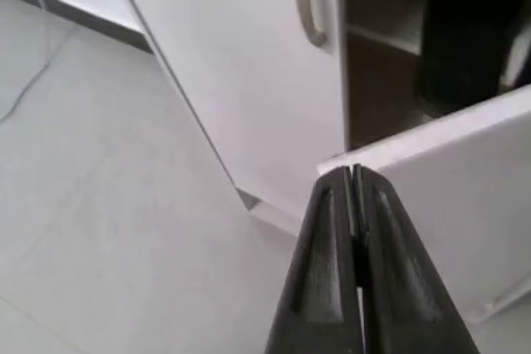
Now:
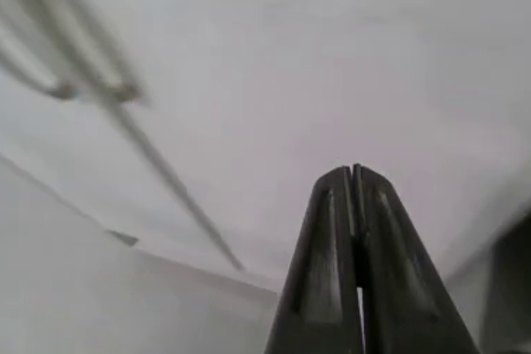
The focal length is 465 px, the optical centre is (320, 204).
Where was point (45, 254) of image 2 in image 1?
[174, 205]
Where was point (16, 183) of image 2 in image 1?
[158, 140]
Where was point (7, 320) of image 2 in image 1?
[135, 255]
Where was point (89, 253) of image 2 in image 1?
[211, 210]
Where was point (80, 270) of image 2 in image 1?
[202, 223]
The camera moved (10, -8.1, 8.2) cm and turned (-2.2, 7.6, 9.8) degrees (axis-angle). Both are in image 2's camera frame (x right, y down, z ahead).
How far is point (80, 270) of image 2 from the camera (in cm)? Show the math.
Match in image 1: (202, 223)
Lens distortion: small
With the camera's turn undone = (202, 223) rotated by (2.2, -7.6, -9.8) degrees = (138, 232)
Shift in x = 138 - 80 = 58 px
Pixels from centre = 138 - 320 = -182 px
Depth = (focal length * move right - pixels from centre * move ahead) / shift = (465 * 10 - (-182) * 8.2) / 58 = (4650 - (-1492.4)) / 58 = 6142.4 / 58 = 105.9 cm
